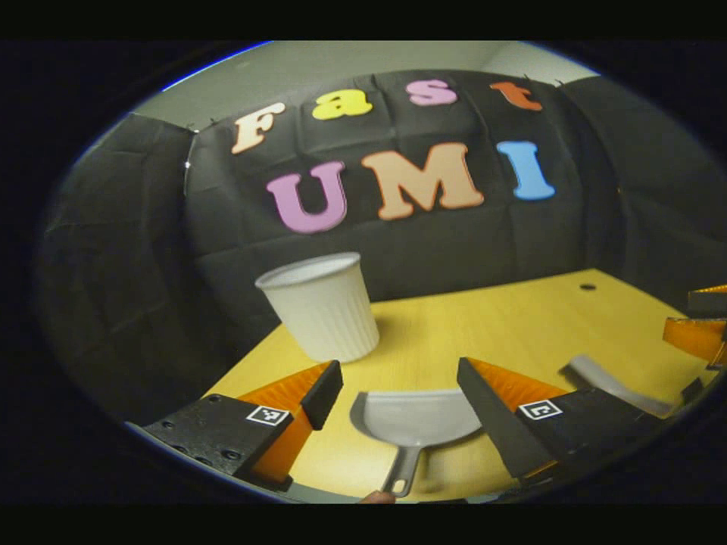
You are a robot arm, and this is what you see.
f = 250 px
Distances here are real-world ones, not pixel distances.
Distance from pixel <329, 218> to pixel <285, 241>?
15.5 centimetres
Distance from pixel <386, 157> to pixel <525, 420>?
62.4 centimetres
Distance from pixel <478, 379> to pixel <341, 163>?
61.4 centimetres
Quick one: depth of pixel <285, 241>?
67.3 centimetres
Can you see whether pixel <386, 157> or pixel <525, 420> is farther from the camera?
pixel <386, 157>
What is the depth value of pixel <329, 218>?
63.1 centimetres
Is the distance from the camera to pixel <341, 163> greater than the distance to pixel <478, 379>?
yes
Camera-to-pixel <511, 426> range?
5.9 centimetres
